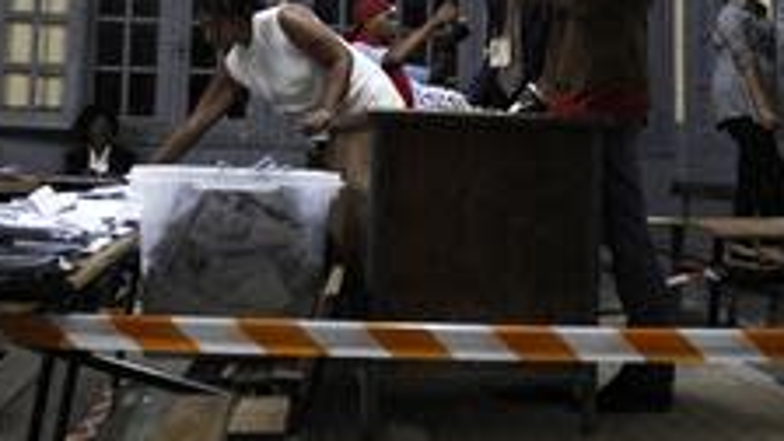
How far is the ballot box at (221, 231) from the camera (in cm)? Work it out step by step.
Opposite edges: (129, 187), (340, 187)
Real span ≈ 33.4 cm
Span in the image = 340 - 129 = 211 px
Focal length ≈ 960 px
Depth = focal length · real span / span in the image = 960 · 33.4 / 211 = 152.0 cm
